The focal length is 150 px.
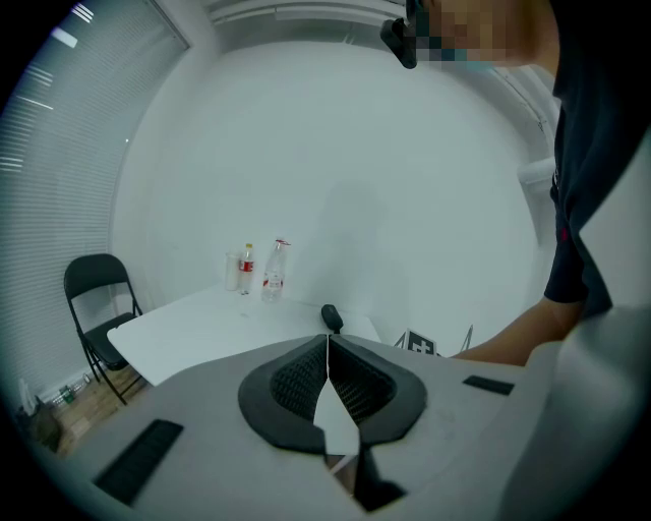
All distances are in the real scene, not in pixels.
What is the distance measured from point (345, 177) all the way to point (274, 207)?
0.36 metres

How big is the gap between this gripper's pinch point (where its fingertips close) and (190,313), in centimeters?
58.3

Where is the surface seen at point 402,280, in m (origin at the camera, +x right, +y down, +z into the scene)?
(0.382, 0.105, 0.724)

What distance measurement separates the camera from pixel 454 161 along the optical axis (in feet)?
2.14

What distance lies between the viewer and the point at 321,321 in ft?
2.07

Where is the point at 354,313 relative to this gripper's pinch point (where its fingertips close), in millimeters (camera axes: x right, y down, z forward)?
(135, 224, 638)

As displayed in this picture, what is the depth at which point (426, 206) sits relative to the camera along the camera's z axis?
0.68 m

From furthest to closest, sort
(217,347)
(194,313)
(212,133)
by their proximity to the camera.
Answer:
(212,133), (194,313), (217,347)

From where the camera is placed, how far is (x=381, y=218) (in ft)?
2.27

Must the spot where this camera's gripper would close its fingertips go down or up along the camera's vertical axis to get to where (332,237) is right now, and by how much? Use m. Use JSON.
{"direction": "up", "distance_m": 0.155}

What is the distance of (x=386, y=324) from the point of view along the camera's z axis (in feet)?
2.46

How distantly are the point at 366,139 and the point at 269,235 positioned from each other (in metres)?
0.69

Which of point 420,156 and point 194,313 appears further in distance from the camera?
point 420,156

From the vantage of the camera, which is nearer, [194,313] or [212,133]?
[194,313]

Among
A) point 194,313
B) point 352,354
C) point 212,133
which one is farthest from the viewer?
point 212,133

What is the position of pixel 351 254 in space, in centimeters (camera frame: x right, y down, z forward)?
(11.7, -2.2, 71.1)

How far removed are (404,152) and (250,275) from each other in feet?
3.27

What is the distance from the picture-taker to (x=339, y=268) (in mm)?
718

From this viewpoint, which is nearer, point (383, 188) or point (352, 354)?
point (352, 354)

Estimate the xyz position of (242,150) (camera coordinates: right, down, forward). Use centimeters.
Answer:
(-44.4, -58.2, 65.4)

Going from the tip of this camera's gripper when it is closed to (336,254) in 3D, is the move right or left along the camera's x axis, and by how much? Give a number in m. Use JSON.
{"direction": "right", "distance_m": 0.038}

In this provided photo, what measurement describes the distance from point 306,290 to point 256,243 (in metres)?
0.33

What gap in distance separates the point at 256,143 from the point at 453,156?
111.2 centimetres

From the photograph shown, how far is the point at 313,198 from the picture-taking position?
684 millimetres

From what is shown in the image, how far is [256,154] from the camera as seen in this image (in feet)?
2.16

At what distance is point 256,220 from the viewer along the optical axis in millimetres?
691

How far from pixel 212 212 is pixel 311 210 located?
537 mm
